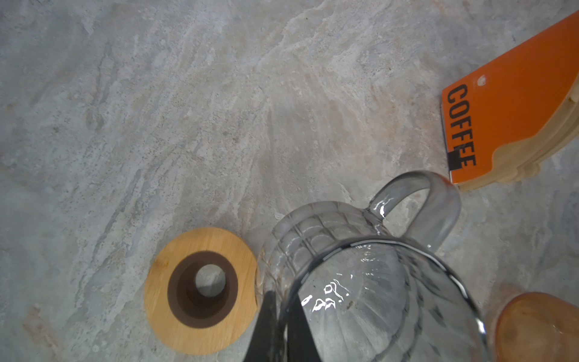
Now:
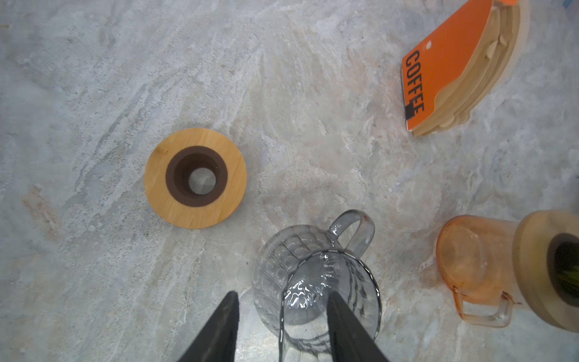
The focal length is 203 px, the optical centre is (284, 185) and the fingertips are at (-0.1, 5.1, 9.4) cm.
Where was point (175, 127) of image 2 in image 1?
[176, 217]
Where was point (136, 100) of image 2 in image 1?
[132, 190]
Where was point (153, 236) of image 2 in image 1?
[161, 351]
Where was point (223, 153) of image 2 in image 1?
[231, 256]
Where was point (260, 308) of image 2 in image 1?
out of view
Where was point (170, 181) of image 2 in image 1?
[173, 299]
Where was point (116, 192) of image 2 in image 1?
[118, 303]
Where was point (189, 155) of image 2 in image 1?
[193, 263]
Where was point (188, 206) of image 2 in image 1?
[195, 327]
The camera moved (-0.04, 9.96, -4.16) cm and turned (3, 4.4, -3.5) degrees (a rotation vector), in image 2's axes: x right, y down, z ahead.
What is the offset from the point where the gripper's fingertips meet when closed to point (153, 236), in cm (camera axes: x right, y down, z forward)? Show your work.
Match in image 1: (161, 351)
Lens distortion: small
With the camera's turn undone = (161, 351) rotated by (-3, -4.4, 3.5) degrees = (120, 370)
Disparity in y = 370 − 236 = 134 px
Pixels from centre = 370 − 185 = 185 px
Depth = (focal length × move down − pixels from centre × move ahead) / disparity = (203 × 9.96 − 185 × (-4.16)) / 134 = (2021.88 − (-769.6)) / 134 = 2791.48 / 134 = 20.8 cm
Right of the camera ≈ -13.5 cm
Down from the camera ≈ 4.9 cm
From the fingertips = (right, down, depth) − fingertips = (-13.5, 4.9, 20.8) − (-0.1, 5.1, 9.4) = (-13.4, -0.2, 11.4) cm
If I closed now, would that point be between the fingertips? no
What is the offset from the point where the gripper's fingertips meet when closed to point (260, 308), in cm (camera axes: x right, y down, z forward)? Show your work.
Match in image 1: out of view, so can't triangulate
Estimated depth ≈ 21.2 cm
Right of the camera ≈ -2.6 cm
Down from the camera ≈ 12.0 cm
From the fingertips = (right, down, depth) − fingertips = (-2.6, 12.0, 21.2) − (-0.1, 5.1, 9.4) = (-2.5, 6.9, 11.8) cm
If I closed now, would that point be between the fingertips? no
